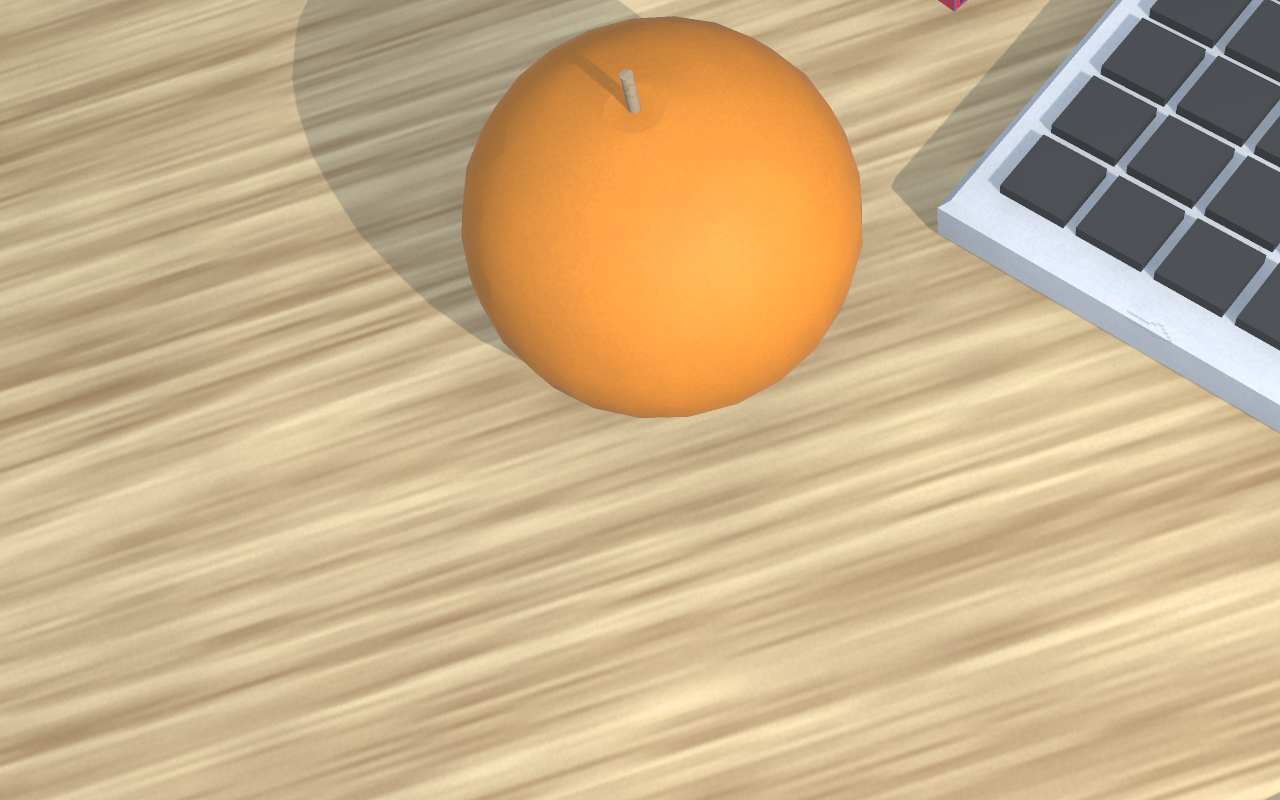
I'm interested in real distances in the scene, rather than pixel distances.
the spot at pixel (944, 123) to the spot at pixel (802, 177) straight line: 8.9 cm.
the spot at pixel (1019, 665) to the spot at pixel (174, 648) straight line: 17.5 cm.
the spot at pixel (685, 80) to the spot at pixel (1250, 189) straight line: 12.5 cm.
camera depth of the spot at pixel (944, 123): 43.3 cm.
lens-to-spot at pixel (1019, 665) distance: 37.0 cm.
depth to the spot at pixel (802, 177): 35.6 cm.
